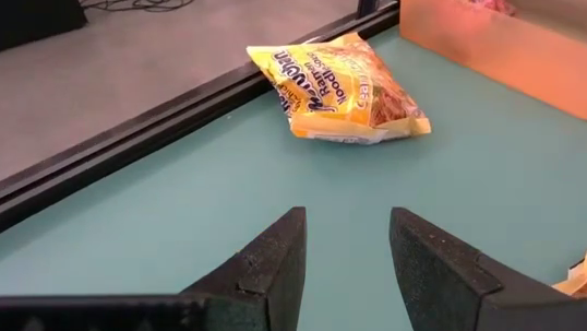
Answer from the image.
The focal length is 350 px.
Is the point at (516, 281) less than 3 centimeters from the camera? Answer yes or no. No.
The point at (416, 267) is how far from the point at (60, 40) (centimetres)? 248.6
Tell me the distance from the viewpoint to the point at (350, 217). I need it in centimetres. 24.5
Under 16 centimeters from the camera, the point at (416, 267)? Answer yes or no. Yes.
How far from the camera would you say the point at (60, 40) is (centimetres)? 205.1
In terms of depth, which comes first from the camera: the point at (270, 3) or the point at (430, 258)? point at (430, 258)
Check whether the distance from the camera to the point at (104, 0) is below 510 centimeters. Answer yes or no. Yes.
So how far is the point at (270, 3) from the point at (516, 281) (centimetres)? 255.5
